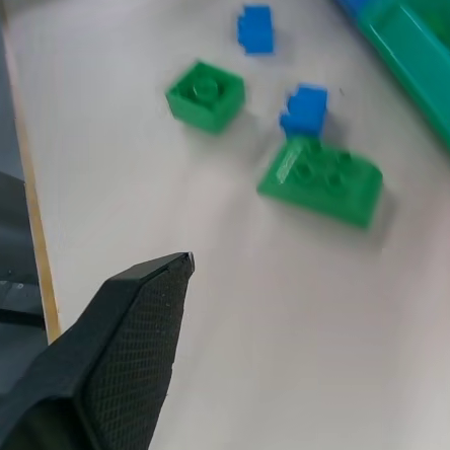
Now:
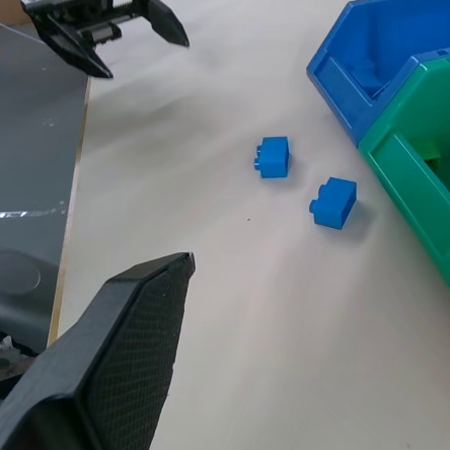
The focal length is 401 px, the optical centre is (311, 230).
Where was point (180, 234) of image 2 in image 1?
[161, 115]
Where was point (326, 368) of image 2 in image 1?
[341, 244]
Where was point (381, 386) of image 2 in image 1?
[394, 258]
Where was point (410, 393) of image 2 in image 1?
[421, 263]
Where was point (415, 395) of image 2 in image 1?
[425, 264]
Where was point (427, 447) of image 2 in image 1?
[439, 306]
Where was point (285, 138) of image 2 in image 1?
[268, 7]
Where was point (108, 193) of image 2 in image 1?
[61, 67]
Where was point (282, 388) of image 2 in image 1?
[300, 265]
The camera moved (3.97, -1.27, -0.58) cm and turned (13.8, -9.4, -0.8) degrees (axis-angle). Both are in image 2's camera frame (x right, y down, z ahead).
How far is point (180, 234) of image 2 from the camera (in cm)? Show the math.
Match in image 1: (161, 115)
Lens distortion: small
Corrected for the turn = (161, 115) rotated by (-13.8, 9.4, 0.8) degrees = (237, 216)
Parallax in x = 237 - 180 = 57 px
Pixels from centre = 237 - 311 = -74 px
Depth = (focal length * move right - pixels from centre * move ahead) / parallax = (401 * 3.97 - (-74) * (-0.58)) / 57 = (1591.97 - 42.92) / 57 = 1549.05 / 57 = 27.2 cm
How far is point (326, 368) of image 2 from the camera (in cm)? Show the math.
Match in image 1: (341, 244)
Lens distortion: small
Corrected for the turn = (341, 244) rotated by (-13.8, 9.4, 0.8) degrees = (411, 346)
Parallax in x = 411 - 326 = 85 px
Pixels from centre = 411 - 311 = 100 px
Depth = (focal length * move right - pixels from centre * move ahead) / parallax = (401 * 3.97 - 100 * (-0.58)) / 85 = (1591.97 - (-58)) / 85 = 1649.97 / 85 = 19.4 cm
